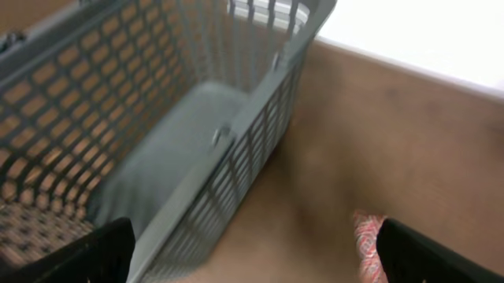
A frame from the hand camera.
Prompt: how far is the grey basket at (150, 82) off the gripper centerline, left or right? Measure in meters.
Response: left: 0.186 m

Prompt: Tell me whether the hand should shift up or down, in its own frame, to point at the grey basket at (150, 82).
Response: down

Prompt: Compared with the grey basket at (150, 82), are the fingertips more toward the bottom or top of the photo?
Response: bottom

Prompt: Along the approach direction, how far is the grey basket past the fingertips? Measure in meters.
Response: approximately 0.384 m

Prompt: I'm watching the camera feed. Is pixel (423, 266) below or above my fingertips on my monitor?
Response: below

